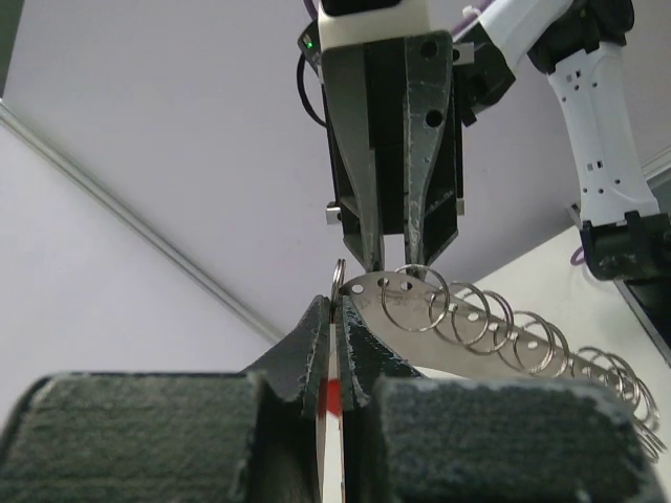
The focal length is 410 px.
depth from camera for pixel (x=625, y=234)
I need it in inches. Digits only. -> 17.2
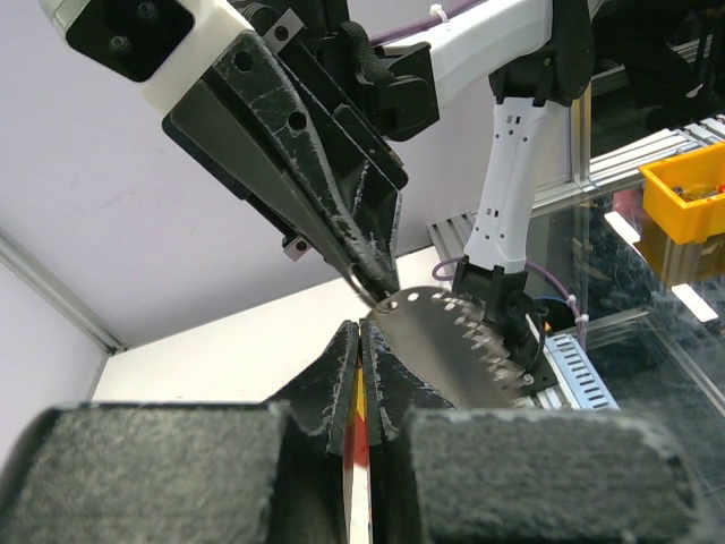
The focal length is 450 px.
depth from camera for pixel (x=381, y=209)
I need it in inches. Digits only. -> 8.4
